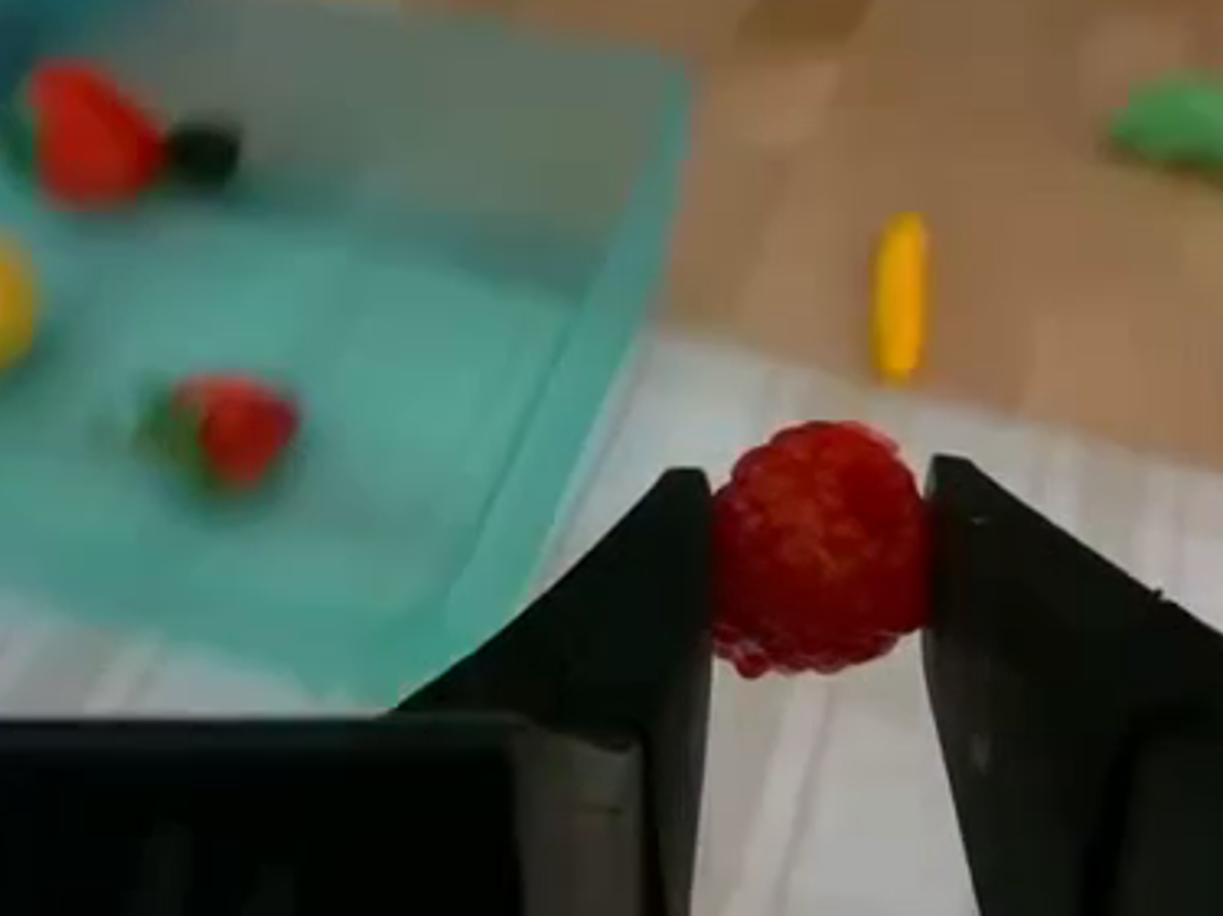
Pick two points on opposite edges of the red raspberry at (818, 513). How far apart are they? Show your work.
Physical span ~ 2.3 cm
Opposite edges: (818, 422), (818, 673)
Span in pixels = 673 - 422 = 251 px
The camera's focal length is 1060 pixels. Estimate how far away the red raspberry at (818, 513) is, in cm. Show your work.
Depth = focal length * physical span / span in pixels = 1060 * 2.3 / 251 = 9.7 cm
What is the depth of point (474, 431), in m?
0.303
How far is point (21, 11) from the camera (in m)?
0.355
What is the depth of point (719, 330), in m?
0.337
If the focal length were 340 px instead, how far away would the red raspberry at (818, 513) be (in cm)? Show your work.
Depth = focal length * physical span / span in pixels = 340 * 2.3 / 251 = 3.1 cm
